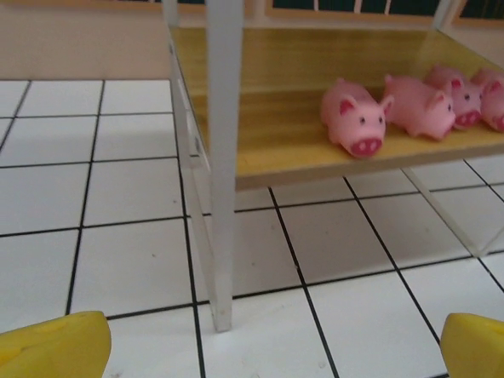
Measured left/right from the fingertips, the white shelf leg seen at (224, 14) sits 0.016 metres left.
Lining up the fingers on the pink pig toy seen at (352, 117) means moving them 0.040 metres right and 0.036 metres up.
The forward offset of the pink pig toy seen at (352, 117) from the gripper's fingertips along the gripper's axis is 0.108 metres.
